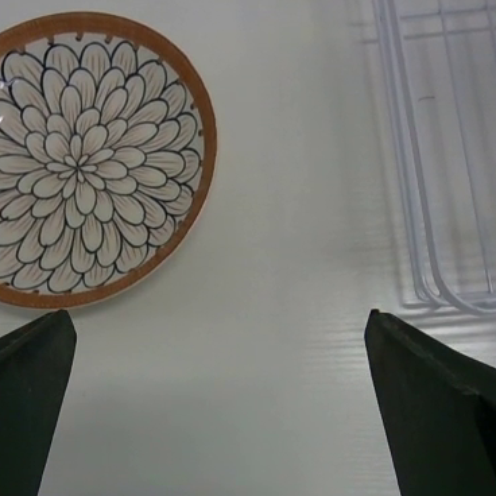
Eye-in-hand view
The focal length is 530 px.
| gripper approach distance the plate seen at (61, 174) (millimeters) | 199 |
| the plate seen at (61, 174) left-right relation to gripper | left |
